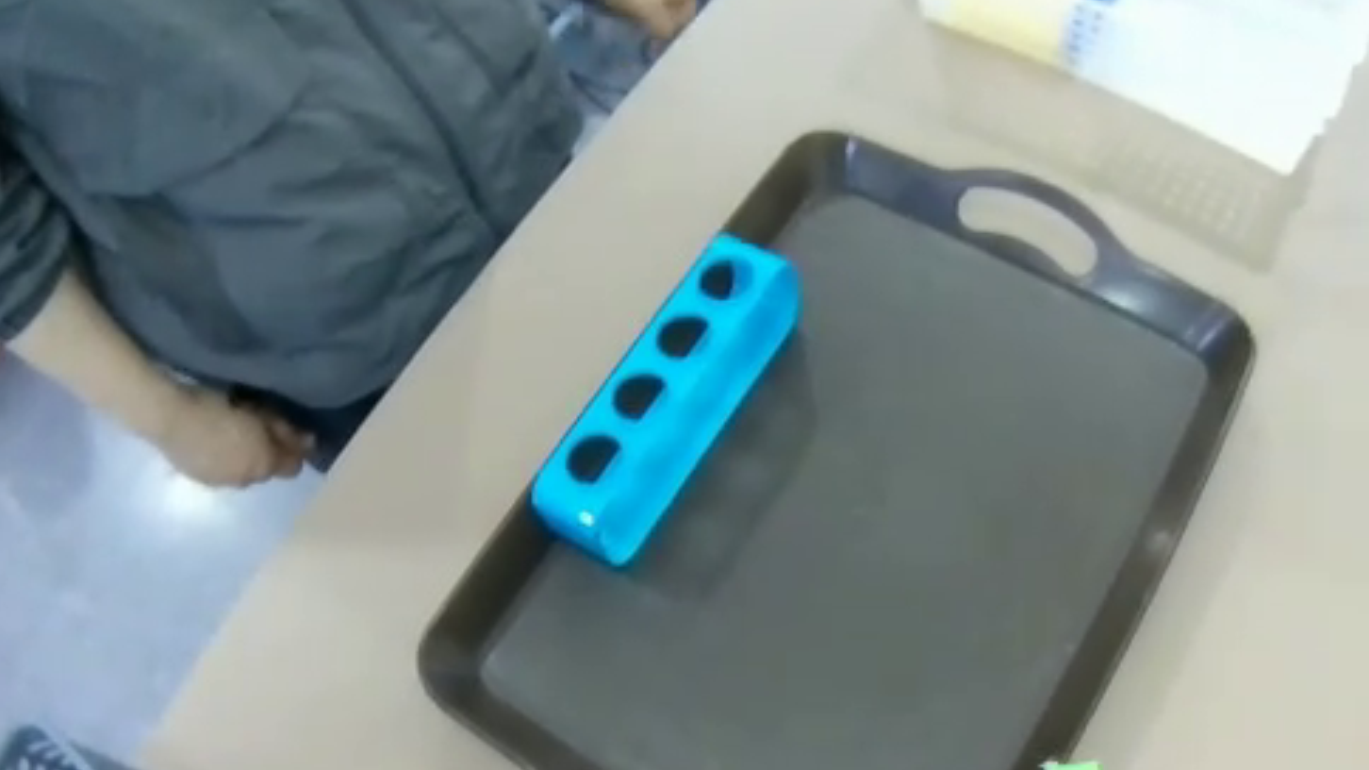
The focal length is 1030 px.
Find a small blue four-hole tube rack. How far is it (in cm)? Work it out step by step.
Pixel: (666, 397)
Edge pixels: (569, 540), (770, 252)
Size in pixels = √((770 − 569)² + (540 − 252)²) = 351 px
True size ≈ 17.4 cm
Depth = focal length × true size ÷ size in pixels = 1030 × 17.4 ÷ 351 = 51.1 cm
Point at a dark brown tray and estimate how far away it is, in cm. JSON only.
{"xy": [963, 547], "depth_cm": 48.5}
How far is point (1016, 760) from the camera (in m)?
0.44
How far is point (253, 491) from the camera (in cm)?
167.3
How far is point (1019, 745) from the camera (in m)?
0.45
